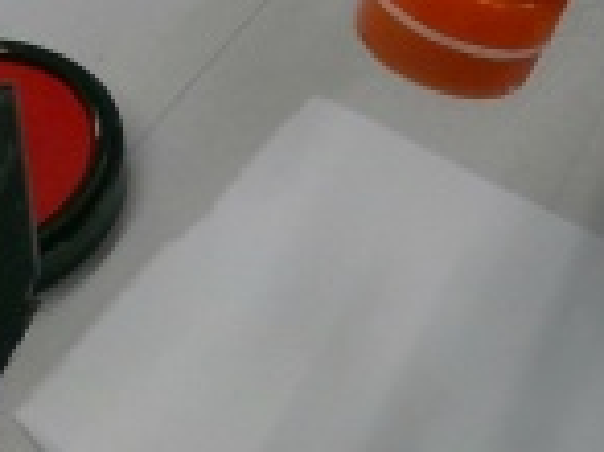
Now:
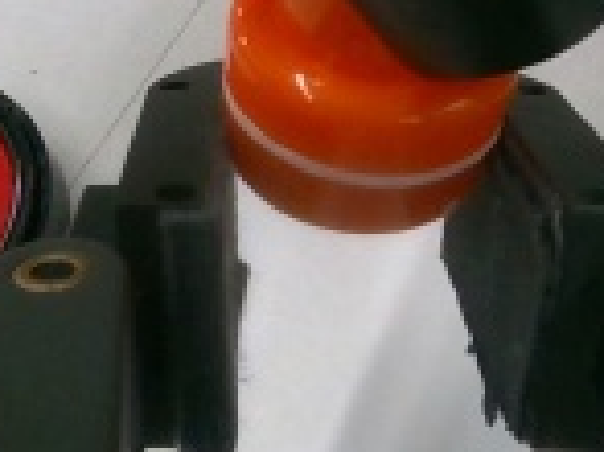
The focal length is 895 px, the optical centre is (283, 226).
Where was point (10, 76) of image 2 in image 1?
[84, 53]
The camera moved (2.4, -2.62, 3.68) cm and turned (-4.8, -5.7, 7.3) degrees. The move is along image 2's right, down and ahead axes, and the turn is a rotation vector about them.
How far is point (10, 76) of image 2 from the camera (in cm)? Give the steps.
In image 1: (84, 53)
Lens distortion: small
With the camera's turn undone = (84, 53) rotated by (4.8, 5.7, -7.3) degrees = (148, -1)
Shift in x = 148 − 10 = 138 px
Pixels from centre = 148 − 283 = -135 px
Depth = (focal length × move right − pixels from centre × move ahead) ÷ shift = (895 × 2.4 − (-135) × 3.68) ÷ 138 = (2148 − (-496.8)) ÷ 138 = 2644.8 ÷ 138 = 19.2 cm
